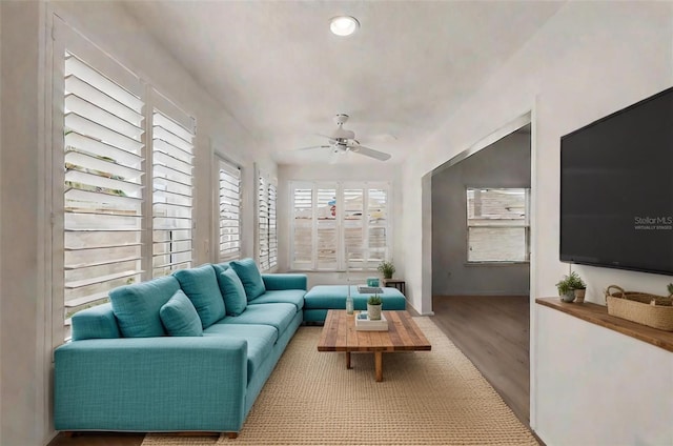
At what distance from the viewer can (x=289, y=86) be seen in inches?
130

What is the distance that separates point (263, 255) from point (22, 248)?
4140 mm

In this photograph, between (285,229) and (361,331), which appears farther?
(285,229)

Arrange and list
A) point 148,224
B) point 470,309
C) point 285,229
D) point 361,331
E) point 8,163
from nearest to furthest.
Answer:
point 8,163 → point 148,224 → point 361,331 → point 470,309 → point 285,229

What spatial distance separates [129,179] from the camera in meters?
2.42

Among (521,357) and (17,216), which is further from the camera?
(521,357)

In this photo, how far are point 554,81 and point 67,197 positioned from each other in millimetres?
2820

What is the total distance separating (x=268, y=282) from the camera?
483 centimetres

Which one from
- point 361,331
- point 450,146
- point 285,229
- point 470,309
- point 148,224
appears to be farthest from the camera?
point 285,229

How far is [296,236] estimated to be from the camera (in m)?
7.07

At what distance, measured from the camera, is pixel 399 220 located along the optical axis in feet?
23.2

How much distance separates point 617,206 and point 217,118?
3578 mm

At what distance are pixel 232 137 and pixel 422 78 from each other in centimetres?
238

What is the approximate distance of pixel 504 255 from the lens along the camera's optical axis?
6.80 meters

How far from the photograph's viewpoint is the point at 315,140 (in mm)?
5289

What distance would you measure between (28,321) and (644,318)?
105 inches

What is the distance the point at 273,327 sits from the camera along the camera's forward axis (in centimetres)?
297

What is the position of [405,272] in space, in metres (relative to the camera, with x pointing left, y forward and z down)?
(-1.30, 6.64, 0.95)

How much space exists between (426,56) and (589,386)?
2372 millimetres

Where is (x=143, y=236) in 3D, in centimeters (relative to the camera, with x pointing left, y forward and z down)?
(138, 250, 9)

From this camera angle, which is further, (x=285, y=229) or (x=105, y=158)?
(x=285, y=229)

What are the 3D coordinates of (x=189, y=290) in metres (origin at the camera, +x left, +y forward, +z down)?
(1.17, 2.80, 0.54)

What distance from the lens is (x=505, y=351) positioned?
142 inches
